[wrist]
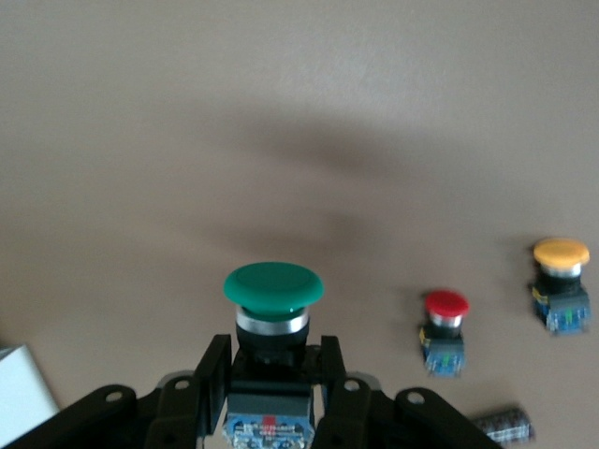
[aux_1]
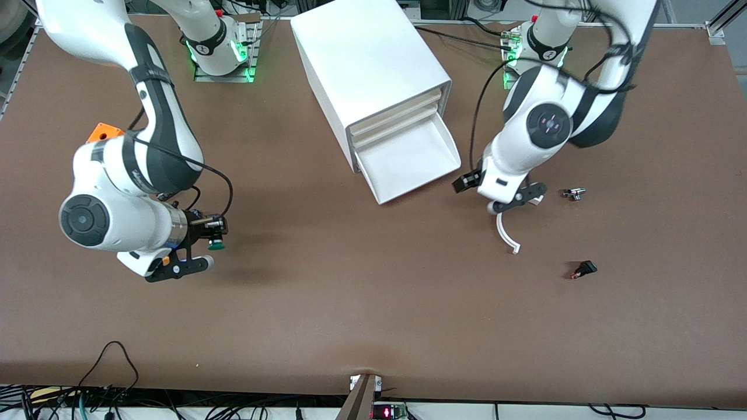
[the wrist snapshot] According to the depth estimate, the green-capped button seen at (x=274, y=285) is 6 inches from the camera.
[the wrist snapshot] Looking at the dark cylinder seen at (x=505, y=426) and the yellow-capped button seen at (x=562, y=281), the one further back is the dark cylinder.
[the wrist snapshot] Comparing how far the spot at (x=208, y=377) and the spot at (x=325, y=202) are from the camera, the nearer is the spot at (x=208, y=377).
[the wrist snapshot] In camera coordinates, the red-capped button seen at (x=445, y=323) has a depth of 13 inches.
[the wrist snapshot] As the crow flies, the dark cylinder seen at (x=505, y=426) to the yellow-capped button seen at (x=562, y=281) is 7 inches.
